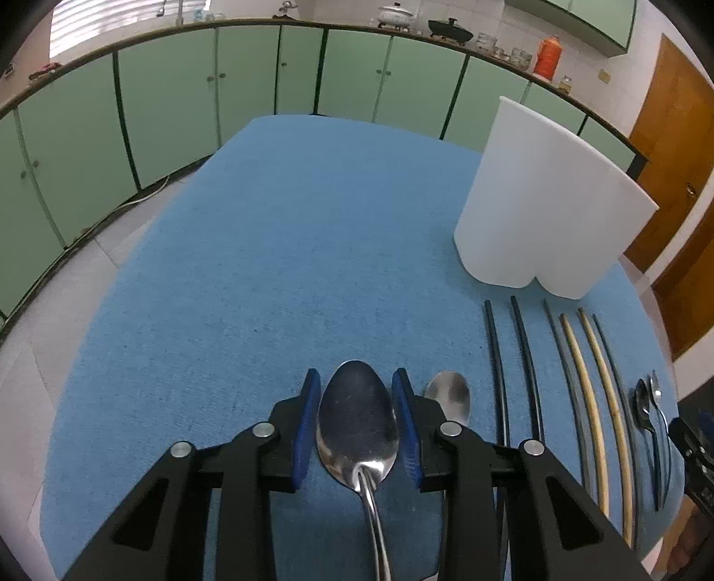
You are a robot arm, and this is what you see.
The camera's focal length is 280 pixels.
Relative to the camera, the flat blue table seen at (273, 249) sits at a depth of 17.6 centimetres.
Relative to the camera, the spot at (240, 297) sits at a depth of 14.8 centimetres.
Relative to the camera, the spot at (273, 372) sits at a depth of 12.6 centimetres.
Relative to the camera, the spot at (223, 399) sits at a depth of 11.2 centimetres.
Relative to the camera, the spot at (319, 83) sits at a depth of 155.3 centimetres.
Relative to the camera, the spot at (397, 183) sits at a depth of 25.6 centimetres.
